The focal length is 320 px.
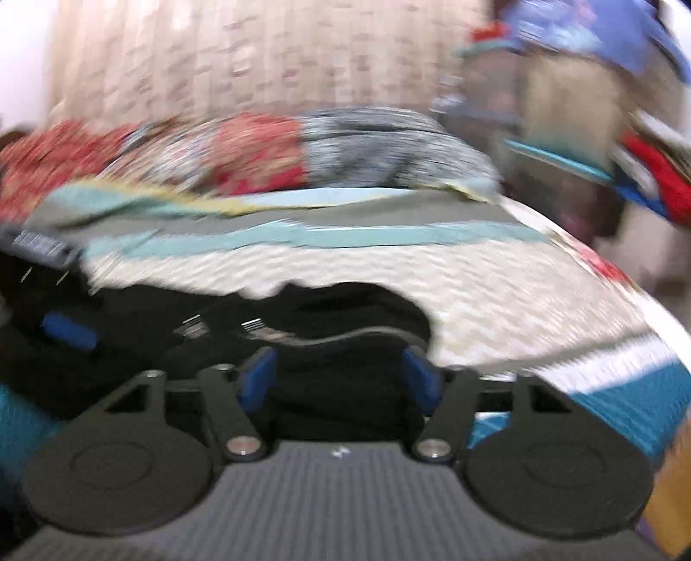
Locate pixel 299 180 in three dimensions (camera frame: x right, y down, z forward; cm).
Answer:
(-8.6, -21.8, 70.2)

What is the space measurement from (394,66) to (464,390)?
1.413 m

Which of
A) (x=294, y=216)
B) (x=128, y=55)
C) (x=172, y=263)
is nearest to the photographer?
(x=172, y=263)

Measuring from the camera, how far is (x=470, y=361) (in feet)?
0.919

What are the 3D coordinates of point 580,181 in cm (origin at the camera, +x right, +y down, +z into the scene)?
(51.9, -20.5, 52.2)

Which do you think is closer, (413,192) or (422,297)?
(422,297)

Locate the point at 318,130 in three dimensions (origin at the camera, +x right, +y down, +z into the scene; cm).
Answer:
(-4.7, -35.4, 72.0)

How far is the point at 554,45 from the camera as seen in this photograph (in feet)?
1.557

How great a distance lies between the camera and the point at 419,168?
720 millimetres

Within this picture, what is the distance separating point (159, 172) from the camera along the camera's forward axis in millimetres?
657

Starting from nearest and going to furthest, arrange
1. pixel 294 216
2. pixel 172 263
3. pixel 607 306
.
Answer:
pixel 607 306, pixel 172 263, pixel 294 216

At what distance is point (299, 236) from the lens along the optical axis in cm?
52.7

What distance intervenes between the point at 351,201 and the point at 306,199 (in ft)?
0.314

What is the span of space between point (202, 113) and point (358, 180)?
35.15 inches

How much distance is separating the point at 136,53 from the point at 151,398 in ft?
5.237

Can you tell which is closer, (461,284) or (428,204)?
(461,284)

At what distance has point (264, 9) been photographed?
0.959 metres

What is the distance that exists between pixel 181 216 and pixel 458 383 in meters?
0.690

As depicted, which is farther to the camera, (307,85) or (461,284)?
(307,85)

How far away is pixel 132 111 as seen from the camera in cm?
108.8

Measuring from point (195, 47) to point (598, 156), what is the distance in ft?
4.756

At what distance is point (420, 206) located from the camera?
0.611 metres

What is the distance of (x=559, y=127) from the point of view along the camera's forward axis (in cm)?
56.6
